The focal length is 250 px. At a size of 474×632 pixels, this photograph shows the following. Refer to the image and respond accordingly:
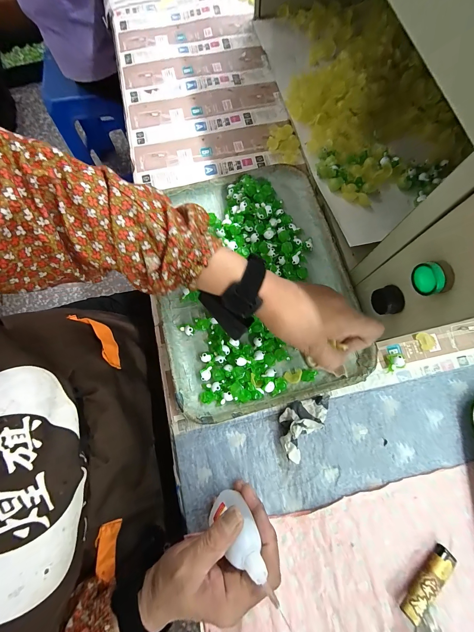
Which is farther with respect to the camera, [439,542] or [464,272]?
[439,542]

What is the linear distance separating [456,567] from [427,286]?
32.0cm

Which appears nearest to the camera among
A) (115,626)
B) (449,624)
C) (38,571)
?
(38,571)

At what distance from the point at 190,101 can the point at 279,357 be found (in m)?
0.493

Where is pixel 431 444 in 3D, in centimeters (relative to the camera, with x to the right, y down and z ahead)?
(24.3, 16.0, 31.7)

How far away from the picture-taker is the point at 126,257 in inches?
9.42

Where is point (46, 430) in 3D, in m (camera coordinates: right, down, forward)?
(-0.159, 0.096, 0.213)

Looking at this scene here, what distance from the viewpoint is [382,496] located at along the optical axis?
0.303m

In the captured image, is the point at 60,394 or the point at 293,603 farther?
the point at 293,603

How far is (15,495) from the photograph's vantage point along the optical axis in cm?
17.8

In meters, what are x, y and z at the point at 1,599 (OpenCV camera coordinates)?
(-0.137, 0.165, 0.148)

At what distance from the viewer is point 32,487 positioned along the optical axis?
0.185 meters

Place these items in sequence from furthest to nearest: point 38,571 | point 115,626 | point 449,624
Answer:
point 449,624, point 115,626, point 38,571

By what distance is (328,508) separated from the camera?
30.1 centimetres

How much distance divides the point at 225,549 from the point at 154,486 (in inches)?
6.23

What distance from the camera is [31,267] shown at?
0.227 meters

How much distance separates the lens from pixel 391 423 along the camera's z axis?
1.062 feet

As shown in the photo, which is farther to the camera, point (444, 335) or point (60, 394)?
point (444, 335)

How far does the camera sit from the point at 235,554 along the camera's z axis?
232 millimetres

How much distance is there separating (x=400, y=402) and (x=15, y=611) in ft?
1.295

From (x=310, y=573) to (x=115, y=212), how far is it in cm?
42.9

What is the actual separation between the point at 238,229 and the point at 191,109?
11.28 inches

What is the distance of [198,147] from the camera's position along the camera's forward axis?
44.0cm
